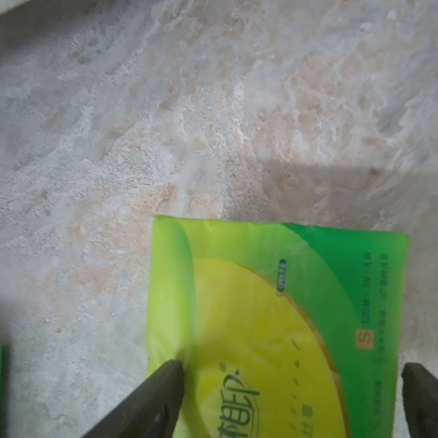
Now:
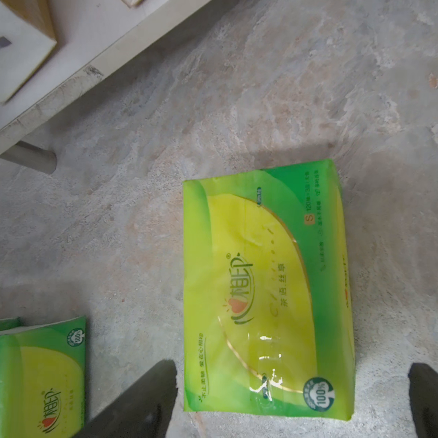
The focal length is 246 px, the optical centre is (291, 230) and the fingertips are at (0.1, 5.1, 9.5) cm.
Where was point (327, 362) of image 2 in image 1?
out of view
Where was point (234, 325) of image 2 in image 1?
out of view
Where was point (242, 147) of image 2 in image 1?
[246, 147]
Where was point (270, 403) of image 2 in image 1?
out of view
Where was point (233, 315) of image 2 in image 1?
out of view
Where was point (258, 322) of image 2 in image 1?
out of view
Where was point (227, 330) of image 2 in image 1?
out of view
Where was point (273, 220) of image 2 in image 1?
[303, 326]
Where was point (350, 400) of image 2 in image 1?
out of view
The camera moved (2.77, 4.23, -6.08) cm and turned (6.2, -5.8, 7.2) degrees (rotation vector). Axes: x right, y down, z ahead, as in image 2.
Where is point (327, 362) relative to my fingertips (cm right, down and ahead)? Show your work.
In image 1: out of view, so can't triangulate
Depth ≈ 12.6 cm
Right of the camera ≈ 1.9 cm
Down from the camera ≈ 6.3 cm
From the fingertips = (right, down, depth) − fingertips = (1.9, 6.3, 12.6) − (0.1, 5.1, 9.5) = (1.8, 1.2, 3.1) cm
Between the fingers? no
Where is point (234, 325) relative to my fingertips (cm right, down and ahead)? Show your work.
In image 1: out of view, so can't triangulate
Depth ≈ 13.9 cm
Right of the camera ≈ -3.2 cm
Down from the camera ≈ 5.0 cm
From the fingertips = (right, down, depth) − fingertips = (-3.2, 5.0, 13.9) − (0.1, 5.1, 9.5) = (-3.3, -0.1, 4.4) cm
Between the fingers? no
